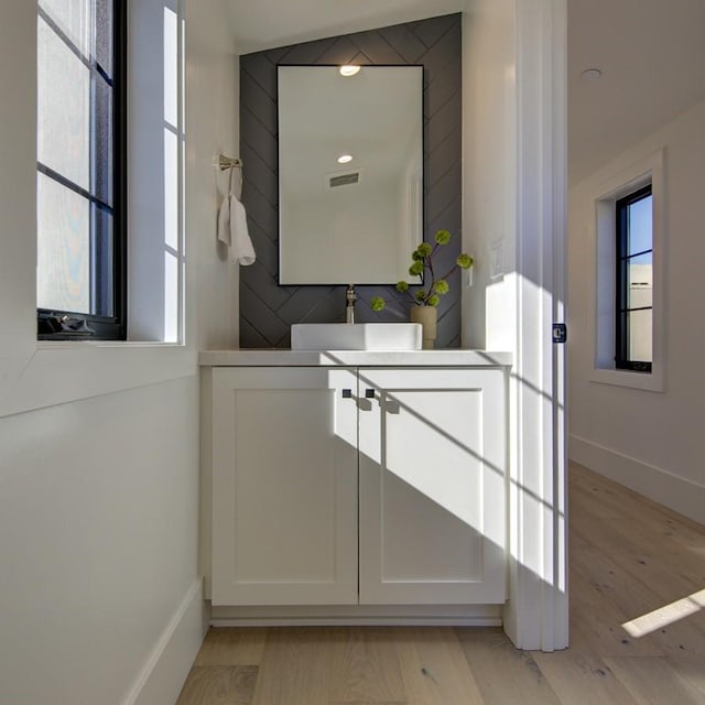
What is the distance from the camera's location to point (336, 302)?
7.34ft

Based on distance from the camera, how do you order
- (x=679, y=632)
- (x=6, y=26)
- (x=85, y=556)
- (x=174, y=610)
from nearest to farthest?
1. (x=6, y=26)
2. (x=85, y=556)
3. (x=174, y=610)
4. (x=679, y=632)

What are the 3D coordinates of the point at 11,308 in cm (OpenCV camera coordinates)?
(-44, -6, 67)

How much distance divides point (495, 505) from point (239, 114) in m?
1.88

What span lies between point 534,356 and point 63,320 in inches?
48.4

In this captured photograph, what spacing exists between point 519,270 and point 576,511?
1.85 metres

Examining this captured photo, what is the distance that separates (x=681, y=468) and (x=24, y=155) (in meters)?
3.29

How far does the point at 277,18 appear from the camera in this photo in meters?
2.05

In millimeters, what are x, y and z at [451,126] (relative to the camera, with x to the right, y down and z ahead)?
(429, -984, 2240)

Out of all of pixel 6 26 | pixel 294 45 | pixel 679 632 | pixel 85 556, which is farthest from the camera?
pixel 294 45

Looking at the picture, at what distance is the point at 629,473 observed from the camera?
3.34m

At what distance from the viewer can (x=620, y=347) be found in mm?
3770

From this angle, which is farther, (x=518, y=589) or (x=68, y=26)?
(x=518, y=589)

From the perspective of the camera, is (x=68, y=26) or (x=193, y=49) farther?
(x=193, y=49)

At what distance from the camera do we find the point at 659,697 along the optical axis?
53.0 inches

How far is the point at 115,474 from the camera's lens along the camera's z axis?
100 cm

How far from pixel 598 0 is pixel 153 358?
221 cm

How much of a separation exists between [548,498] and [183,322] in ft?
3.87

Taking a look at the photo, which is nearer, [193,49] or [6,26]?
[6,26]

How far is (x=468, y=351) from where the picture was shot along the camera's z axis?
5.17ft

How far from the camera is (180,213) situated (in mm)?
1427

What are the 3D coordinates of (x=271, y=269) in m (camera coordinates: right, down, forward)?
(-0.35, -0.36, 2.24)

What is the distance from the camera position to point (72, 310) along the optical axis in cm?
115
